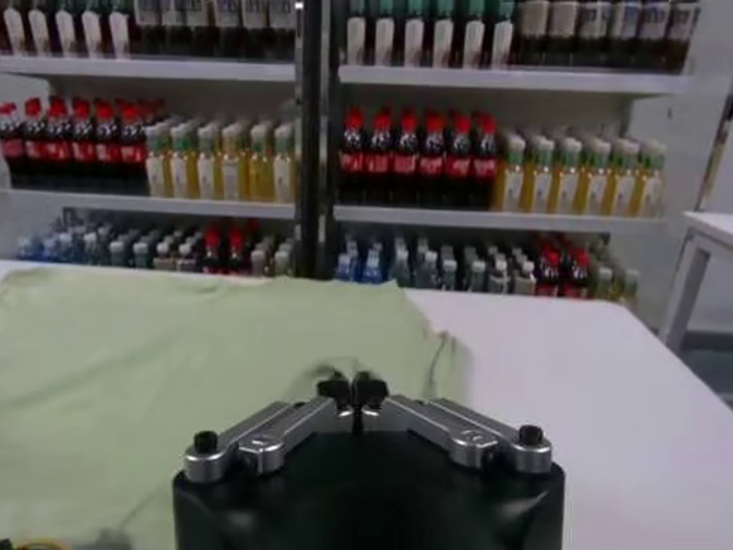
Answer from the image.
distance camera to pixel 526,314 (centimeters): 62.9
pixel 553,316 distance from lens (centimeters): 63.0
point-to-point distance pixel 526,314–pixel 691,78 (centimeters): 101.5
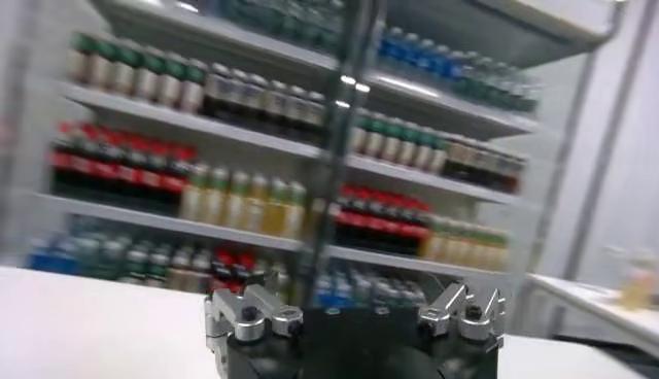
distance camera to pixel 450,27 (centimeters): 153.4
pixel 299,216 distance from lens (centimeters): 129.4
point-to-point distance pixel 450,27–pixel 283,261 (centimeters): 128.2
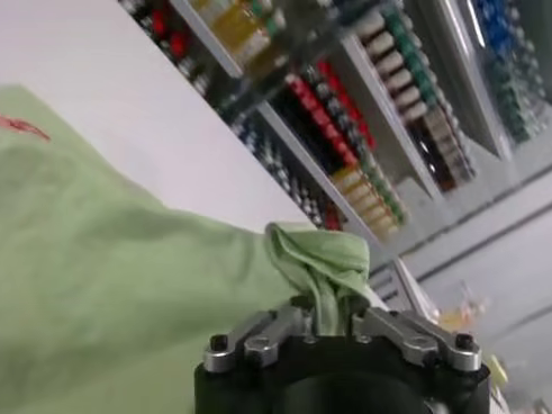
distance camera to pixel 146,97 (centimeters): 40.5
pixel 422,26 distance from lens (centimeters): 145.7
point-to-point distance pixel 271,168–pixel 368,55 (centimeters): 53.2
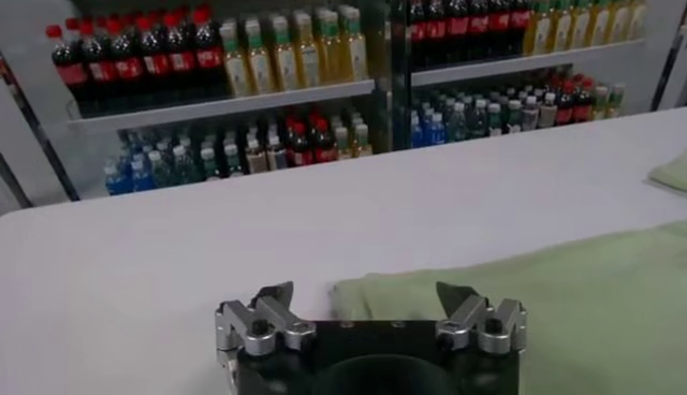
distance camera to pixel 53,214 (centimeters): 39.2
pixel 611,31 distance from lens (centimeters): 119.0
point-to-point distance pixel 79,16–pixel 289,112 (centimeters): 72.8
